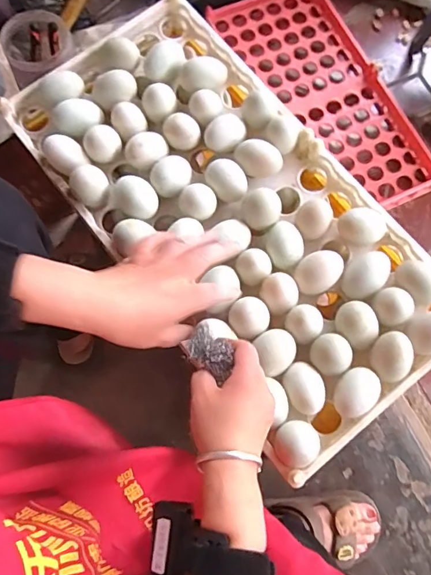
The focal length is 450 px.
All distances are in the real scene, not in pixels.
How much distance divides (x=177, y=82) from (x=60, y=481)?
0.516m

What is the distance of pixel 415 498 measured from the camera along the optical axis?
0.757 meters

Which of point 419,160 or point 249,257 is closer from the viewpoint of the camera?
point 249,257

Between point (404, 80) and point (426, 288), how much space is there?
32.56 inches

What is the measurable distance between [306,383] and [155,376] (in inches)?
15.81

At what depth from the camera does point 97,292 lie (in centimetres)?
36.6

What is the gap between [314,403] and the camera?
1.563 ft

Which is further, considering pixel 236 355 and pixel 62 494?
pixel 62 494

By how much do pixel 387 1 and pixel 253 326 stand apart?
1.099m

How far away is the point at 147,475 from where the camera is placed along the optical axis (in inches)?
20.04

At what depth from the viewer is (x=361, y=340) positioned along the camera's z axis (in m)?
0.494

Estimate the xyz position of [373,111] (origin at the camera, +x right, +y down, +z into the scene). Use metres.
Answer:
(0.368, -0.407, 1.046)

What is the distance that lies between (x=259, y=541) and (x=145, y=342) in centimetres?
18.1

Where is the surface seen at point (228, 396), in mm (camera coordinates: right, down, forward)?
(11, 90, 370)

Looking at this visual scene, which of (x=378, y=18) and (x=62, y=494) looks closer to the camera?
(x=62, y=494)

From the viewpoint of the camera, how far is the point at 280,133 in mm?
565

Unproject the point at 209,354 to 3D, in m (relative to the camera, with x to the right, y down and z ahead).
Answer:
(-0.005, 0.061, 0.403)

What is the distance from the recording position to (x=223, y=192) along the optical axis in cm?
56.6

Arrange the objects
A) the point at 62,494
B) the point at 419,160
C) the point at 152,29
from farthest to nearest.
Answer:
1. the point at 419,160
2. the point at 152,29
3. the point at 62,494

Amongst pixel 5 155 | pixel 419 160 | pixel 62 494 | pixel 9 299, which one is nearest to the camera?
pixel 9 299

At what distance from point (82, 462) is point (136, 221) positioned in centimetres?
27.1

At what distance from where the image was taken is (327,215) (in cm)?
53.3

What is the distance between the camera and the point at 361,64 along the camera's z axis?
106.9 centimetres
